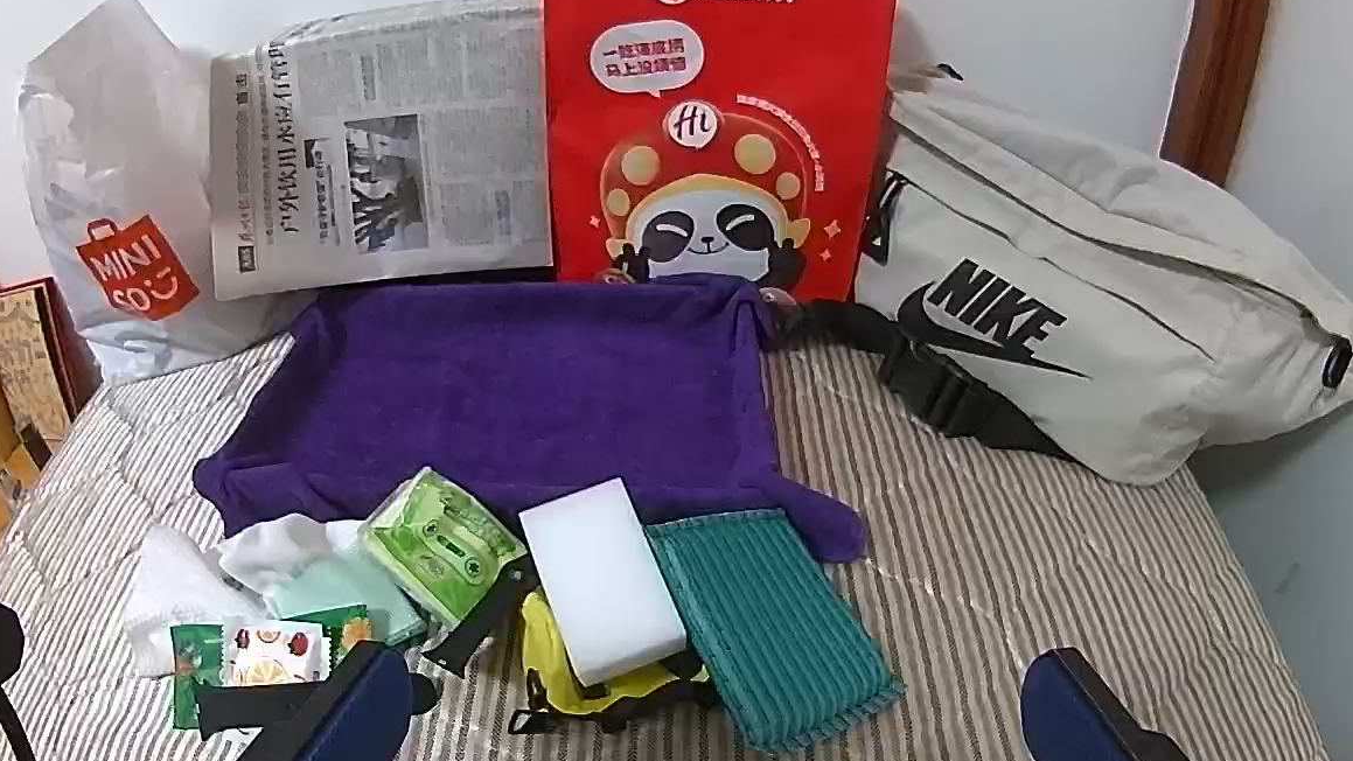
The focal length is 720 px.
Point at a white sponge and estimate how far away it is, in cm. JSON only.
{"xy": [601, 584], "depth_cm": 29.8}
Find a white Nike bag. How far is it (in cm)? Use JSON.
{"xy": [1095, 283], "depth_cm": 39.4}
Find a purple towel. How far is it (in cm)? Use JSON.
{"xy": [530, 393], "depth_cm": 46.7}
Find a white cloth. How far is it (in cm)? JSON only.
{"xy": [180, 584], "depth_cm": 29.7}
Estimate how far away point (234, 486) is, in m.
0.35
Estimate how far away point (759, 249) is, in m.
0.51
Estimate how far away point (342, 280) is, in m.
0.48
